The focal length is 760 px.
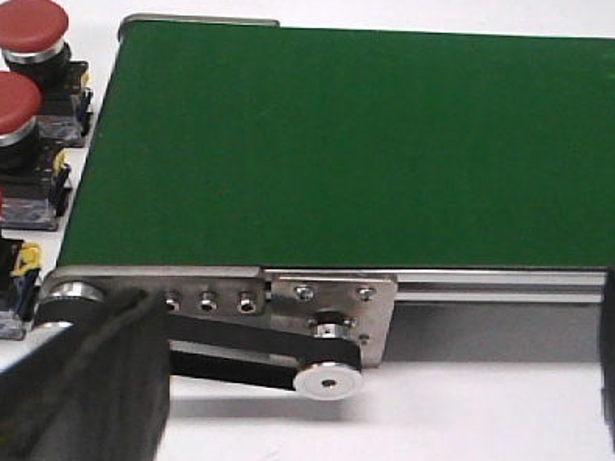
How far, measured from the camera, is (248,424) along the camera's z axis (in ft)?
1.09

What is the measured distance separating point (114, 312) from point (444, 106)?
27.4cm

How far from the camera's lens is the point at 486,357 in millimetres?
350

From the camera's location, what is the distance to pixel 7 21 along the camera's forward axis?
1.226ft

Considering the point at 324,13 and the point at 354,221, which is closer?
the point at 354,221

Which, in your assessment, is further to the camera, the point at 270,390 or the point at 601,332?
the point at 270,390

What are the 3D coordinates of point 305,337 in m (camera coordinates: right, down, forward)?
(0.000, 0.041, 0.301)

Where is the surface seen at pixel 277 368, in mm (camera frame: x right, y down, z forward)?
(-11, 54, 309)

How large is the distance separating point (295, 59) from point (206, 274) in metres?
0.13

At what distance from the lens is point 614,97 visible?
1.175ft

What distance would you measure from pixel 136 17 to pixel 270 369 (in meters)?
0.19

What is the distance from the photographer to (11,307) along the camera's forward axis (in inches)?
13.43

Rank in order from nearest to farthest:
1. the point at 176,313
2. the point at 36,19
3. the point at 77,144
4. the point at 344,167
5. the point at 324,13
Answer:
the point at 176,313, the point at 344,167, the point at 36,19, the point at 77,144, the point at 324,13

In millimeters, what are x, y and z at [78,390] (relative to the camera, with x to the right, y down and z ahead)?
(-25, 17, 88)

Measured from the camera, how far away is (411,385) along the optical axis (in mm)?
342

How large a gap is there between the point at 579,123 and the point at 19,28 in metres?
0.27

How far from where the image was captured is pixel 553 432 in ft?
1.08

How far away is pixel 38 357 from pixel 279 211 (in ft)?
0.73

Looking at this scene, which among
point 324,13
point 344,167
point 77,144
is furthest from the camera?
point 324,13

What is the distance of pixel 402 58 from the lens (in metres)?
0.37

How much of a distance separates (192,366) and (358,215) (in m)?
0.09

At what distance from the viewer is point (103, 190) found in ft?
1.05
